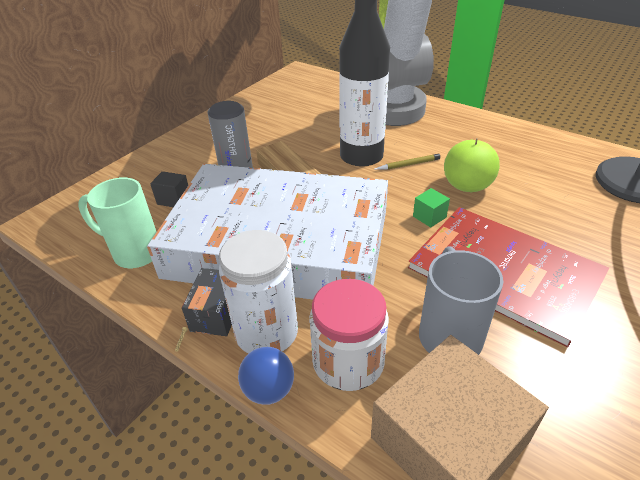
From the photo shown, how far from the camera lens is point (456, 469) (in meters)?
0.39

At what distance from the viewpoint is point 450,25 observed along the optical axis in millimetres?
3325

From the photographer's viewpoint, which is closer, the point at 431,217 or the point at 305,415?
the point at 305,415

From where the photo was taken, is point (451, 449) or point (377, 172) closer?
point (451, 449)

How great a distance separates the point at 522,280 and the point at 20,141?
0.77m

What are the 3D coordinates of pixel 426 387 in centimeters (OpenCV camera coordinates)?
(9.6, 13.3, 43.9)

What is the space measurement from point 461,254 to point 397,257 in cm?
14.7

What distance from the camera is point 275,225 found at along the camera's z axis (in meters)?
0.62

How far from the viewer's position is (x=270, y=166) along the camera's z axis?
79.6cm

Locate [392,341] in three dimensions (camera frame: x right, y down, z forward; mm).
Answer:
(83, 116, 558)

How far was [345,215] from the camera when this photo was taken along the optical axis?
0.64 meters

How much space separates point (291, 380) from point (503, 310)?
0.878 feet

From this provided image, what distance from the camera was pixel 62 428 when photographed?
124.8 cm

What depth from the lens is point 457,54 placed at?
2.22 m

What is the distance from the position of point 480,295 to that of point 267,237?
0.24m

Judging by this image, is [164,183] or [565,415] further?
[164,183]

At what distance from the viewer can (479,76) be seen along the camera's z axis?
87.44 inches
